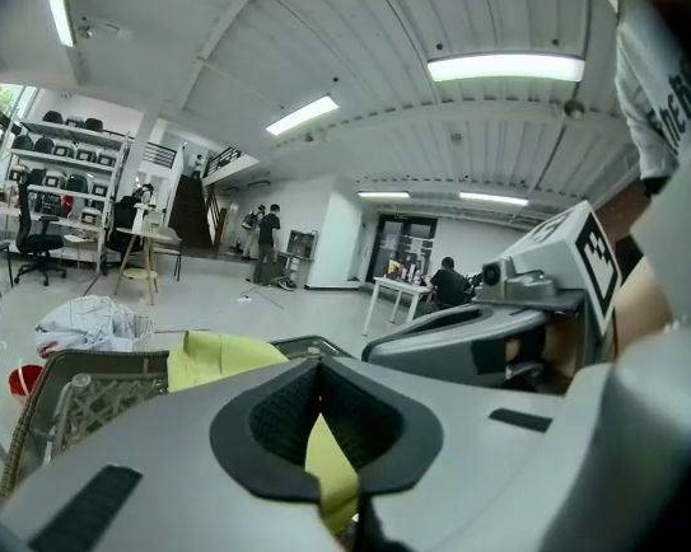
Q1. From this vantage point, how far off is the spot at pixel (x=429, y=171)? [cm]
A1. 321.1 cm.

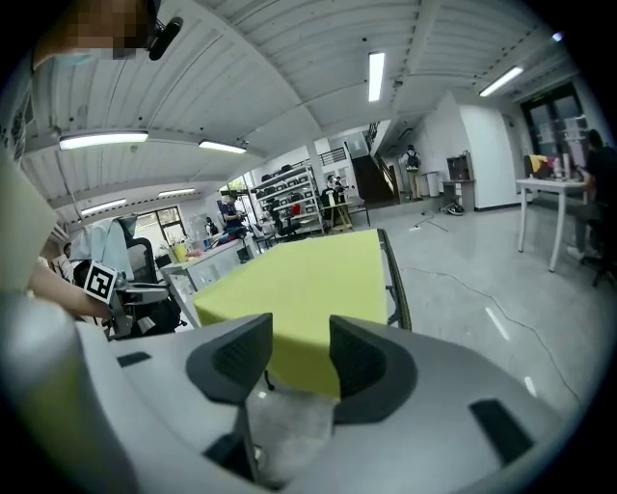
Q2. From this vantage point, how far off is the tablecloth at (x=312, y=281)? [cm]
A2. 37.6 cm.

